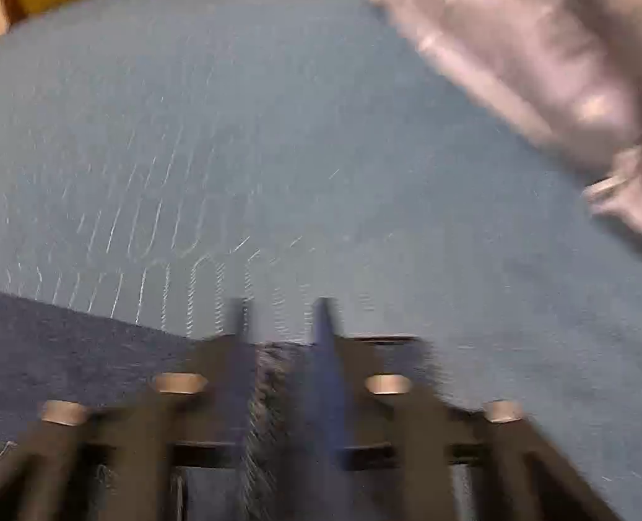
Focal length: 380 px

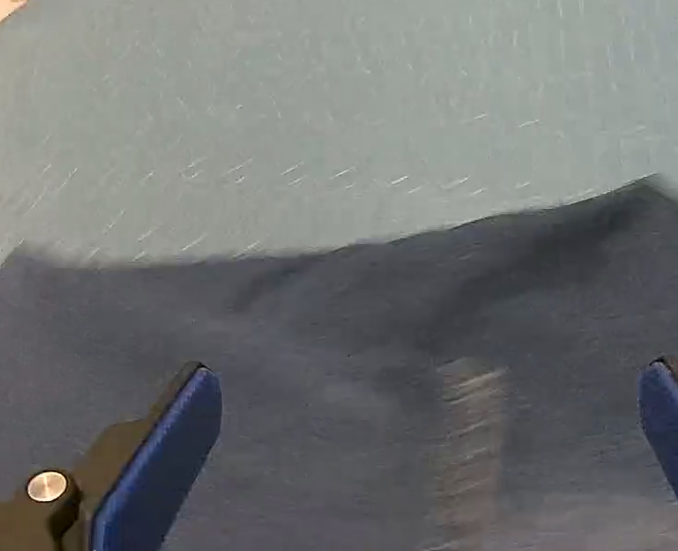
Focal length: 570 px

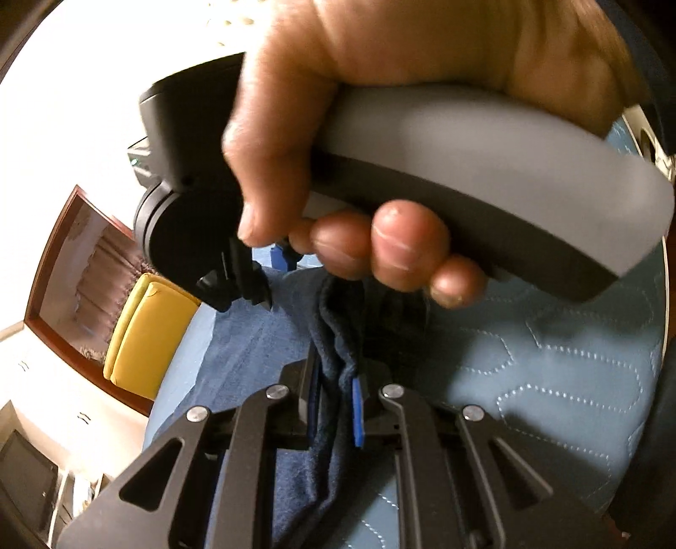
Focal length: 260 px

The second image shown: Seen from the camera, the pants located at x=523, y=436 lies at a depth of 213 millimetres.
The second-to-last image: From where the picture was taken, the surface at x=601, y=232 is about 256 millimetres away.
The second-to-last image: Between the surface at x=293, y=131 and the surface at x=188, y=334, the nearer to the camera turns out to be the surface at x=188, y=334.
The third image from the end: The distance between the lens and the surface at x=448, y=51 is 418 millimetres.
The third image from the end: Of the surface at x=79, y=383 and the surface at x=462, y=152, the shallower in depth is the surface at x=79, y=383.
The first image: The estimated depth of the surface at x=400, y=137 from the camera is 325 millimetres.
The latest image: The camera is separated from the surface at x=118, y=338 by 1258 millimetres.
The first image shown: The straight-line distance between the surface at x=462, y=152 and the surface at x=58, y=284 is 339 millimetres.
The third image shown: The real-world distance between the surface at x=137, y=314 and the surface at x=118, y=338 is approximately 252 millimetres.
